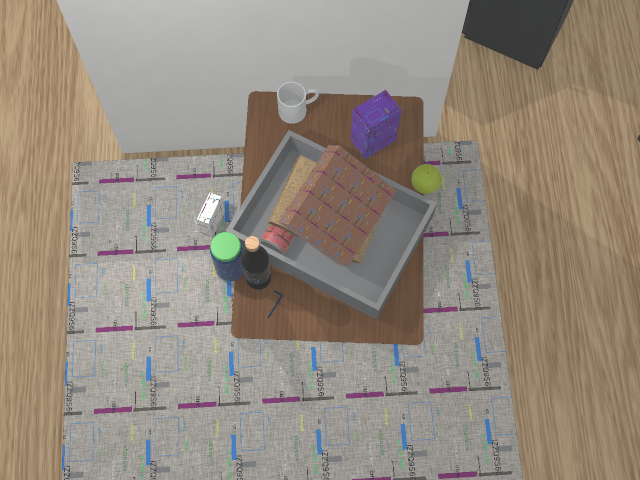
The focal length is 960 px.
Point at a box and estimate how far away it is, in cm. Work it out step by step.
Location: (338, 205)
Opposite edges: (312, 245), (364, 165)
Apparent size = √((364 - 312)² + (245 - 165)²) = 95 px
Real size ≈ 21.7 cm
Distance from the camera = focal length × real size / apparent size = 960 × 21.7 / 95 = 219.3 cm
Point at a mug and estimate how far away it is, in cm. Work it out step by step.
Location: (293, 101)
Opposite edges: (287, 122), (300, 85)
Apparent size = √((300 - 287)² + (122 - 85)²) = 39 px
Real size ≈ 9.9 cm
Distance from the camera = focal length × real size / apparent size = 960 × 9.9 / 39 = 243.7 cm
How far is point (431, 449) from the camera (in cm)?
212.0
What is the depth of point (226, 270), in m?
2.181
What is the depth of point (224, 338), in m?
2.210
